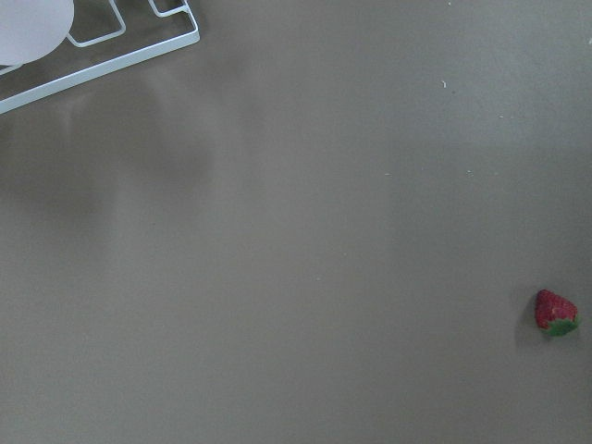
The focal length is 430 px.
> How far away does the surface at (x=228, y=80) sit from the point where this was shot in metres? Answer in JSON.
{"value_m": 0.378}
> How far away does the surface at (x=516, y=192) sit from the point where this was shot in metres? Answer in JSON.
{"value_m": 0.382}
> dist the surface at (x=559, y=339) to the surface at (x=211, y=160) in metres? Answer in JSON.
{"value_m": 0.328}
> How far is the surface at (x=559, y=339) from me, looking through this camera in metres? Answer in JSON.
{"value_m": 0.359}
